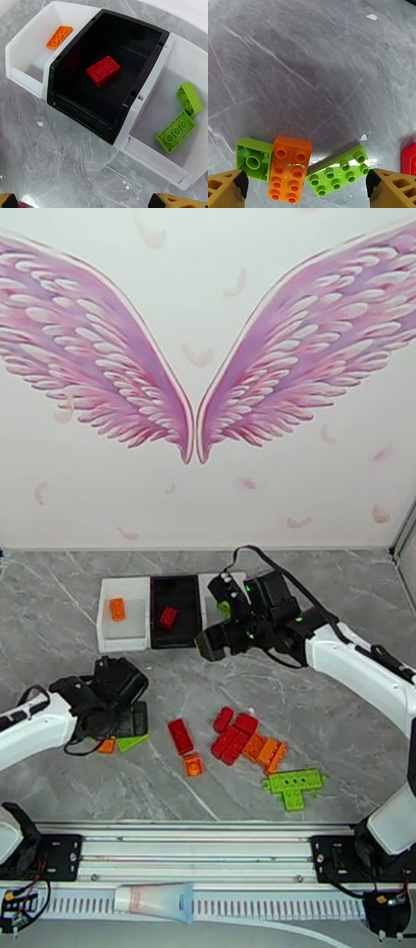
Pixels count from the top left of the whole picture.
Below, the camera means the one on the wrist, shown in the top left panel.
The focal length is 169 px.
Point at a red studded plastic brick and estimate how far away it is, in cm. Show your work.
Position in the image: (103, 71)
Endpoints: (98, 61), (110, 79)
Size in the image = √((110 - 98)² + (79 - 61)²) = 22 px
Real size ≈ 3.6 cm
Depth = focal length · real size / size in the image = 169 · 3.6 / 22 = 27.7 cm
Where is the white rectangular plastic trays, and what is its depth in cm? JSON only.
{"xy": [23, 78], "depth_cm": 27.2}
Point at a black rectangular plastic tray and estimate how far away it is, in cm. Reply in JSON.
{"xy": [78, 109], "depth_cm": 22.8}
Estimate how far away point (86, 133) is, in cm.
26.1
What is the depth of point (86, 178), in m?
0.241
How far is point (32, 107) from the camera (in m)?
0.300
